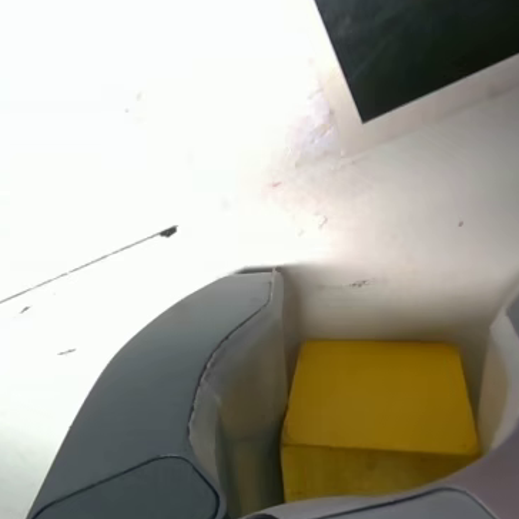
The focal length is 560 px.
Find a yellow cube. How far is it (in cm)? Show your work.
Pixel: (379, 421)
Edges: (284, 422), (470, 406)
Apparent size = √((470 - 284)² + (422 - 406)²) = 187 px
Actual size ≈ 4.0 cm
Distance from the camera = focal length × actual size / apparent size = 560 × 4.0 / 187 = 12.0 cm
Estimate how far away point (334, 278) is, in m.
0.137
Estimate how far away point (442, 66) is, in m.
0.109
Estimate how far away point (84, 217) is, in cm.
13.8
